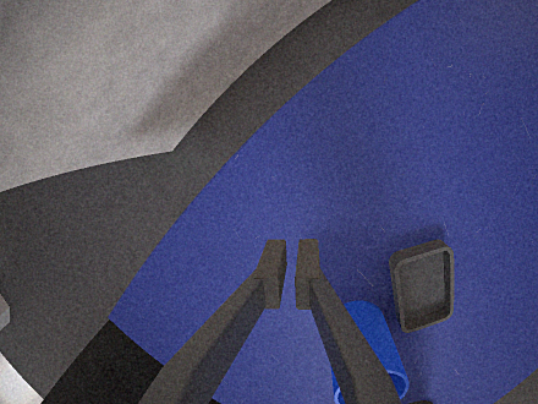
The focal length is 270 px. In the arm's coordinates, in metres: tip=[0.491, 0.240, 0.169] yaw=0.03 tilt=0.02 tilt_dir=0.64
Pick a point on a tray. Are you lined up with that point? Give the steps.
Tray: at (422, 284)
Spot straight below the gripper: (298, 203)
Error right in the image ≈ 0.131 m
Error up in the image ≈ -0.091 m
Image right, in the arm's axes = (cos(yaw), sin(yaw)) = (cos(0.03), sin(0.03)) = (1.000, 0.030)
Image up, in the arm's axes = (-sin(yaw), cos(yaw)) = (-0.030, 1.000)
Move = error right * image right + error up * image up = 0.131 * (1.000, 0.030) + (-0.091) * (-0.030, 1.000) = (0.134, -0.087) m
New position = tip + move = (0.491, 0.240) + (0.134, -0.087) = (0.625, 0.153) m
Length of the move = sqrt(0.134^2 + (-0.087)^2) = 0.160 m
Lined up (within 0.02 m)? 0.160 >= 0.02, so no
